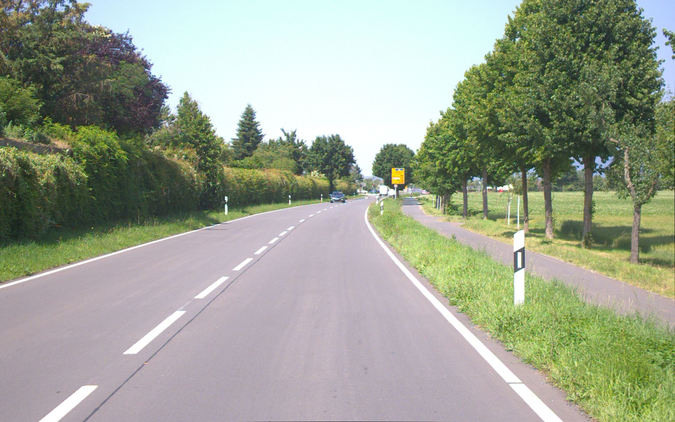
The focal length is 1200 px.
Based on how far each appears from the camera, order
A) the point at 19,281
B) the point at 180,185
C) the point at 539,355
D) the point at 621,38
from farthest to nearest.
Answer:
the point at 180,185 > the point at 621,38 > the point at 19,281 > the point at 539,355

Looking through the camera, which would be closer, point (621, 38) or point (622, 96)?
point (622, 96)

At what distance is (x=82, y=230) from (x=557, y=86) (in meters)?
19.9

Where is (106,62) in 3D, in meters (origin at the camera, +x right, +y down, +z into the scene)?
(-8.06, -5.05, 42.50)

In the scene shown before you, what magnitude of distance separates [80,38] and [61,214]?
34.1 ft

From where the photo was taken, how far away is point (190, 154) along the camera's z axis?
64.0m

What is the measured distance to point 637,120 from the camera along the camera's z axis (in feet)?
148

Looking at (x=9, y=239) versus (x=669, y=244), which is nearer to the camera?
(x=9, y=239)

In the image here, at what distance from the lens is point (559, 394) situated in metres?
9.28

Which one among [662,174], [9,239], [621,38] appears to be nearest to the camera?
[9,239]

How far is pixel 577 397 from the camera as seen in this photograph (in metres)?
8.84

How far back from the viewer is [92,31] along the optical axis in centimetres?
4436

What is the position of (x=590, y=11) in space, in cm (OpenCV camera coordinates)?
(991, -754, 4678)

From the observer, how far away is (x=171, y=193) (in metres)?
50.1

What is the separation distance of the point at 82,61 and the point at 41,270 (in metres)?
20.6

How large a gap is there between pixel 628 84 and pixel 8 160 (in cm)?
2237

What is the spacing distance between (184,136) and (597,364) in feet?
197

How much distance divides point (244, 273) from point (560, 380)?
515 inches

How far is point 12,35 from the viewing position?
130ft

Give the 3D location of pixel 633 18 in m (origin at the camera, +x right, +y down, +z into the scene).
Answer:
(11.45, -7.19, 46.25)

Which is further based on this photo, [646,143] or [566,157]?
[566,157]

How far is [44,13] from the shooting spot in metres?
42.7

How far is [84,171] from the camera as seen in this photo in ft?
112
